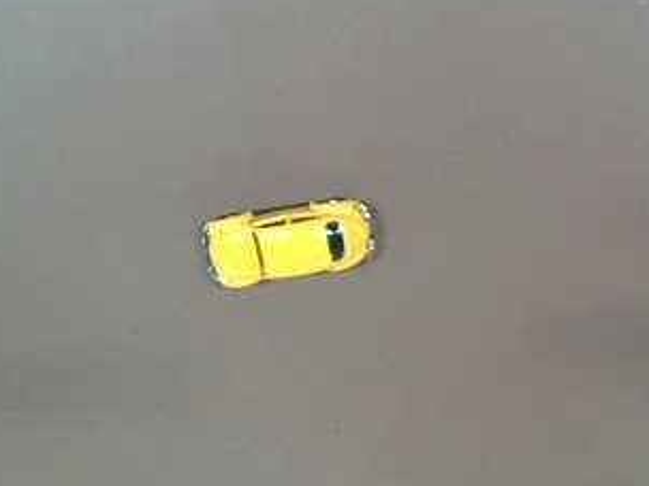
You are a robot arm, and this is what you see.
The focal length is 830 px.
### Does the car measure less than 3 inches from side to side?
Yep.

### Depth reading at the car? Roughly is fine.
21 inches.

